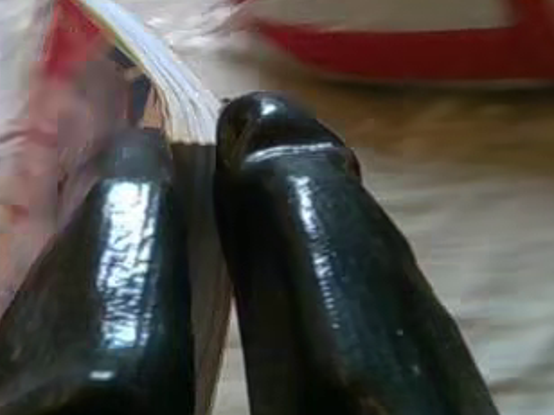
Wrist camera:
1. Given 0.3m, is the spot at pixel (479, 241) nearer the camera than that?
No
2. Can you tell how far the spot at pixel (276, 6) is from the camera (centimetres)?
Estimated at 72.9cm.
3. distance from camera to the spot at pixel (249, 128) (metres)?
It's 0.085m away.
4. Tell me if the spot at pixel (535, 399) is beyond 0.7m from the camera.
No
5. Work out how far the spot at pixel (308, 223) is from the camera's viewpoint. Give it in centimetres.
About 6.9cm from the camera.
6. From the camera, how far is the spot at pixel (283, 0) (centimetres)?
About 72.4cm.
